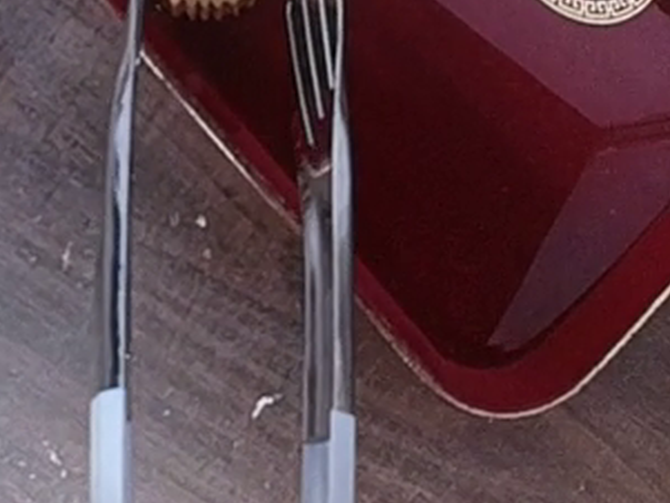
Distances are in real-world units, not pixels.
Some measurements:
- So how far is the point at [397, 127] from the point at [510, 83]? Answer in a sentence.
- It comes to 3.4 cm.
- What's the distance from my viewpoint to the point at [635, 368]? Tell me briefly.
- Close to 20.7 cm.
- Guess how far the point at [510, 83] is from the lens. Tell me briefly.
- Looks like 19.4 cm.
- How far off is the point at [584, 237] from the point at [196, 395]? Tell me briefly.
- Somewhere around 11.0 cm.
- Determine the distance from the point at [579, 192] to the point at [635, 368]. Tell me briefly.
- Roughly 5.4 cm.
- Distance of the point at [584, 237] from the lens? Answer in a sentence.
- It's roughly 20.0 cm from the lens.
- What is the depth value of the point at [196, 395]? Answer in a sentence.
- It's roughly 18.7 cm from the lens.
